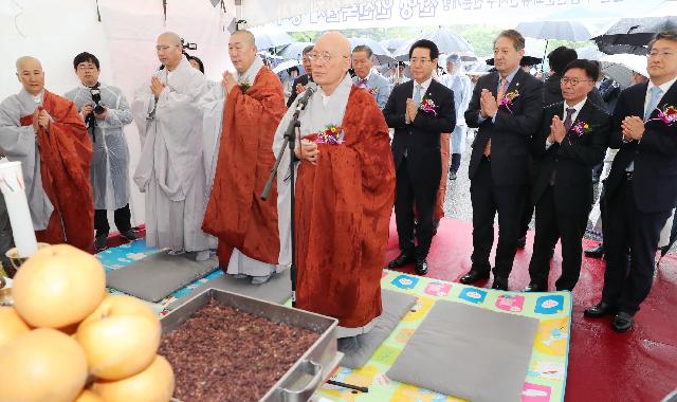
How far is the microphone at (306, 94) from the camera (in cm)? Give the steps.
Edge pixels: (313, 82), (297, 109)
True span parallel to the image plane: about 16.4 cm
Span in the image = sqrt((313 - 297)^2 + (109 - 82)^2) = 31 px
Focal length: about 470 px
Depth = focal length * true span / span in the image = 470 * 16.4 / 31 = 248.6 cm
